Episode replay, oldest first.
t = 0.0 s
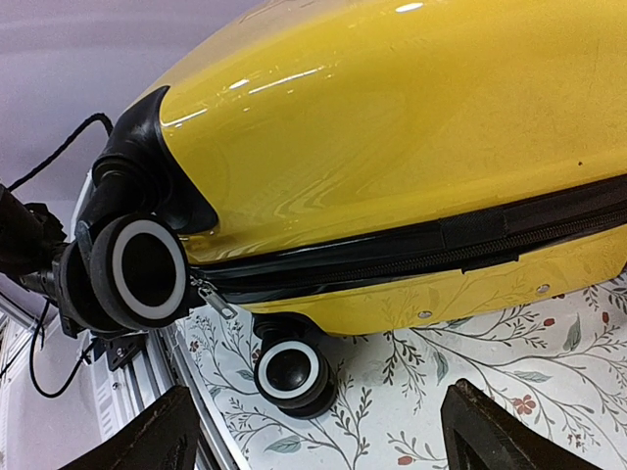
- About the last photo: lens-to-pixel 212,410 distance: 11.0 inches
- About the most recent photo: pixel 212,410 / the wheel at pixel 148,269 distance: 8.3 inches
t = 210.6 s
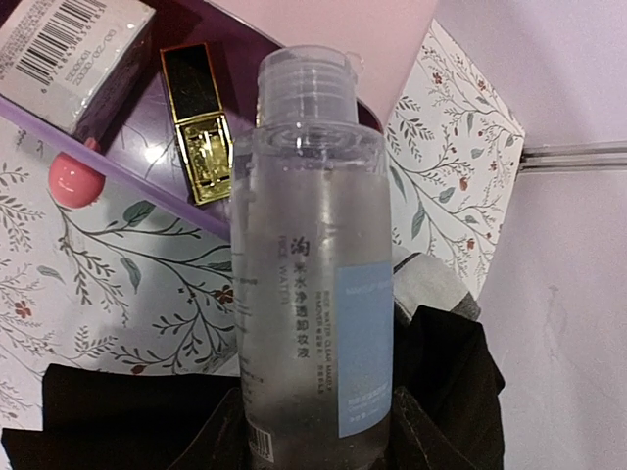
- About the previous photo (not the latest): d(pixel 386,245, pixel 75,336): 9.1 inches
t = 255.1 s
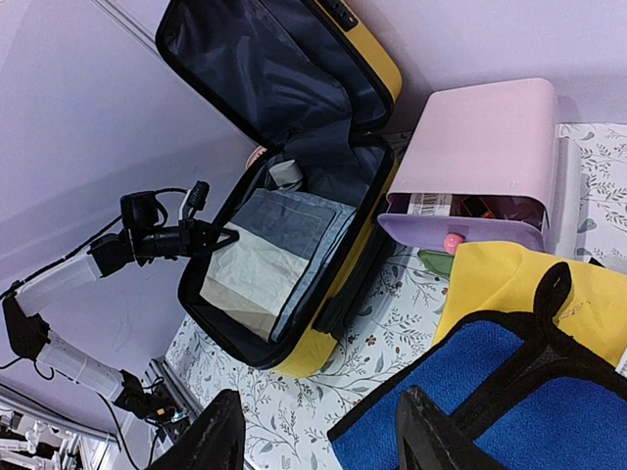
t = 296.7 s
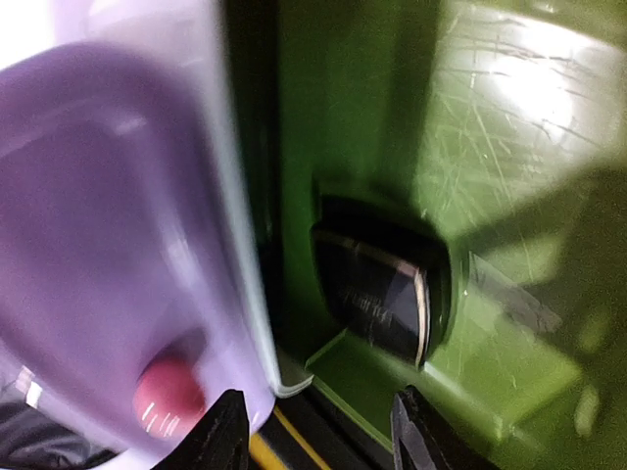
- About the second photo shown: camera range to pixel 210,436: 2.6 inches
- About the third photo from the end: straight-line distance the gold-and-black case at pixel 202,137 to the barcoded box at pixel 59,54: 2.8 inches
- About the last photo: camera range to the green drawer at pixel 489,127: 3.5 inches
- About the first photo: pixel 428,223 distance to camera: 5.7 inches
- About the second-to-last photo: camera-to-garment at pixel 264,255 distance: 24.9 inches
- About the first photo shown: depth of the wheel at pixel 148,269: 5.4 inches
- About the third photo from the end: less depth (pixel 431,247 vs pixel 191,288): pixel 191,288
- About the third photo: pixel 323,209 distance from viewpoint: 24.4 inches
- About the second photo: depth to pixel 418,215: 13.2 inches
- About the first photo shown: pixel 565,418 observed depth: 6.2 inches
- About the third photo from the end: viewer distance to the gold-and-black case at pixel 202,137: 5.3 inches
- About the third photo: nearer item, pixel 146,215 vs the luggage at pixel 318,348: the luggage at pixel 318,348
